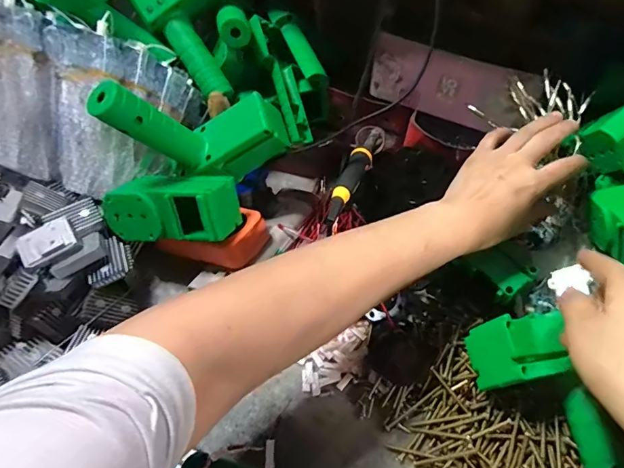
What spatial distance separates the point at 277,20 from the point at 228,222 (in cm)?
27.3

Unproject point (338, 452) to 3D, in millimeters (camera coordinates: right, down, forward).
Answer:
(24, 187, 362)

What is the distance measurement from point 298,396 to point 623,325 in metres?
0.28

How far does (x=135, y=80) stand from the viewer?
0.45m

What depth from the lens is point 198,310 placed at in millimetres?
254

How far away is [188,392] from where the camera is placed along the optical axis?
230mm

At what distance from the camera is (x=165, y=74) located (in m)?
0.47

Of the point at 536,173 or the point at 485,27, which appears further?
the point at 485,27

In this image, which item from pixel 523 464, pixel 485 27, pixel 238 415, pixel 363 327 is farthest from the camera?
pixel 485 27

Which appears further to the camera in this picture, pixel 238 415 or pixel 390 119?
pixel 390 119

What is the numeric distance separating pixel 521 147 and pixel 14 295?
458 mm

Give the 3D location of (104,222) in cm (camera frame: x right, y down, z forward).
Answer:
(-19.9, -1.1, 44.7)

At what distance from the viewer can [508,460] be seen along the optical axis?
0.32m

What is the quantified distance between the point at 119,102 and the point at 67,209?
0.458 ft

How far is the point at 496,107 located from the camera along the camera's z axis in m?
0.47

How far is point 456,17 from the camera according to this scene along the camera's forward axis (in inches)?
21.20

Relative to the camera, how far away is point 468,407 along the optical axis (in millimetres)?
350

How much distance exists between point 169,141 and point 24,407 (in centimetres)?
26.6

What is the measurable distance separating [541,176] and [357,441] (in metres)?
0.28

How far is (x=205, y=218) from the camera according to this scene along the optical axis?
1.318 ft

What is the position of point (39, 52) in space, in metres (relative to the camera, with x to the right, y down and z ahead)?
(-0.253, -0.173, 0.438)

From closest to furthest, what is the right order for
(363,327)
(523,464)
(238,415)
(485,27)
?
(523,464)
(238,415)
(363,327)
(485,27)

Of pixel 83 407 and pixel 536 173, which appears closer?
pixel 83 407
